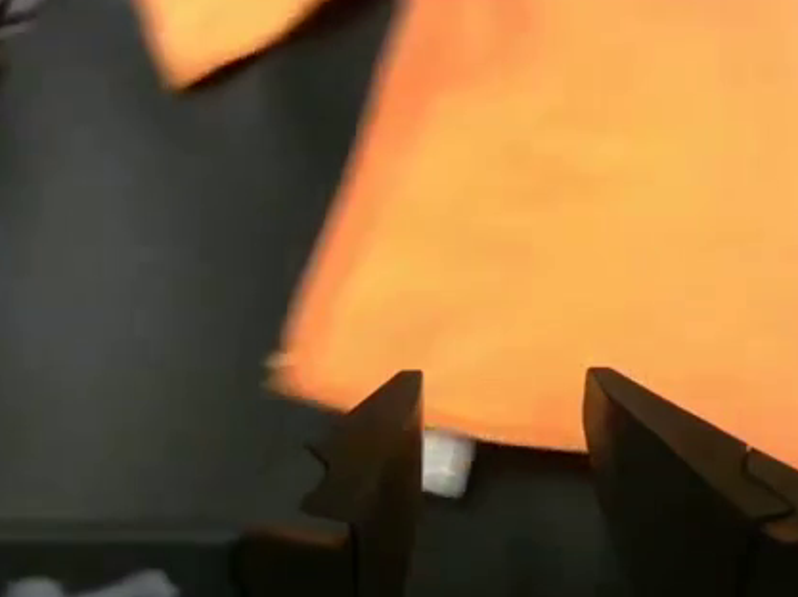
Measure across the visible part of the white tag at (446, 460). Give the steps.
Physical size: about 1.8 cm
Endpoints: (440, 496), (451, 434)
Size in the image = sqrt((451 - 440)^2 + (496 - 434)^2) = 63 px
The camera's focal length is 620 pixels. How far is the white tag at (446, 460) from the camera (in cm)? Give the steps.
Depth = focal length * physical size / size in the image = 620 * 1.8 / 63 = 17.7 cm
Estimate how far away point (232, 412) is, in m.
0.209
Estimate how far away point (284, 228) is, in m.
0.240
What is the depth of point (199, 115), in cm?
28.2
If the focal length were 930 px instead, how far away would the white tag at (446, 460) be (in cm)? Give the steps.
Depth = focal length * physical size / size in the image = 930 * 1.8 / 63 = 26.6 cm
